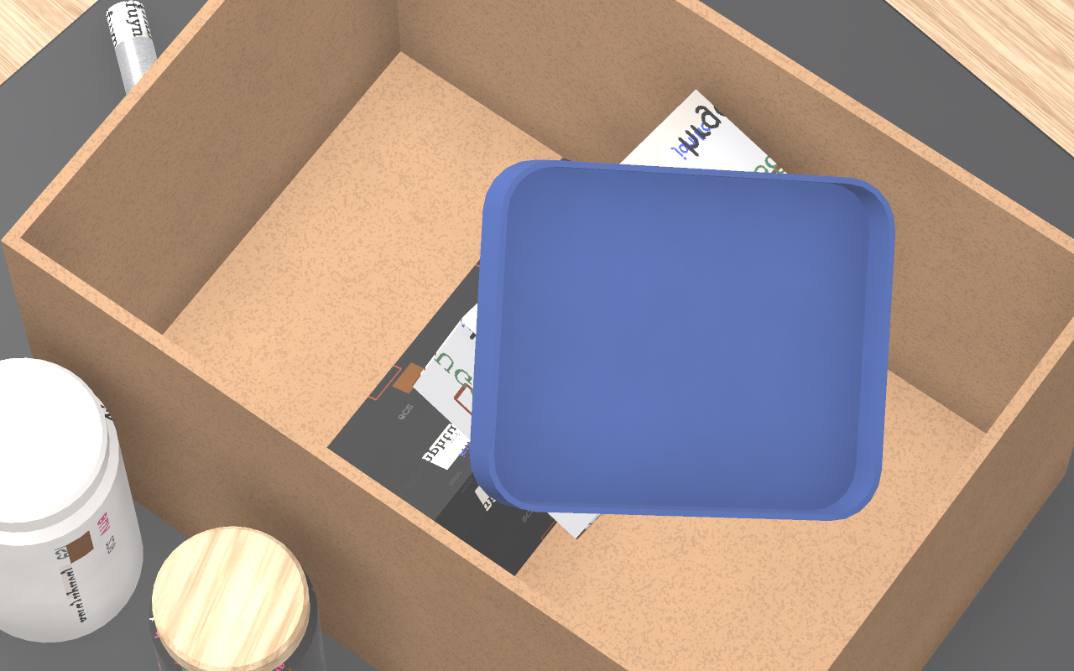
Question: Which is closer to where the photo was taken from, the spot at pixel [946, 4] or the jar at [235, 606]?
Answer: The jar at [235, 606], by the look of it.

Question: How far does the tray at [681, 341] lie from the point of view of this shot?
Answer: Its depth is about 1.76 m.

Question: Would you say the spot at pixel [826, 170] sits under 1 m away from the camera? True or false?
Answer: False

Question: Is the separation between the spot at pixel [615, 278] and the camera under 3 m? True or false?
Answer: True

